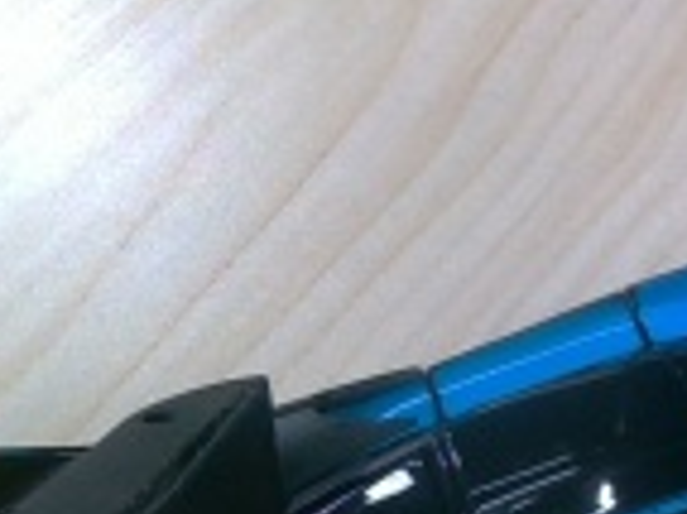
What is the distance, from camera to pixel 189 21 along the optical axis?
0.644 ft

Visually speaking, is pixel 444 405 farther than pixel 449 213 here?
No

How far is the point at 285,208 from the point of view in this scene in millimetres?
168

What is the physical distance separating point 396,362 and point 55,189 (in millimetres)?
65

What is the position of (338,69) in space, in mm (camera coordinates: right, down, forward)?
(0, -31, 182)

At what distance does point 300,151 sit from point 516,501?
3.68 inches

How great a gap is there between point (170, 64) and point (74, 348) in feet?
0.180

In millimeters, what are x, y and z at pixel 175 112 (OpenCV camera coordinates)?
(-26, -23, 184)

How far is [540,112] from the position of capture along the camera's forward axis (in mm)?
168

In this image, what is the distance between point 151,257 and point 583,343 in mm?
84

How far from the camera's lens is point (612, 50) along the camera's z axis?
172 mm

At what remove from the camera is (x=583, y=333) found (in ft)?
0.338

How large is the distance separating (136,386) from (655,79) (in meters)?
0.092

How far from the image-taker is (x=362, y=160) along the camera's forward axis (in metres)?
0.170

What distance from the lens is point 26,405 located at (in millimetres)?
158

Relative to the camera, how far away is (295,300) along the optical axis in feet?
0.517

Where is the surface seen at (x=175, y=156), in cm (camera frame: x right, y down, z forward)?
(-2.5, -1.5, 17.9)

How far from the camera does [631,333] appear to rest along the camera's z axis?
101mm

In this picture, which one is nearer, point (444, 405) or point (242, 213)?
point (444, 405)
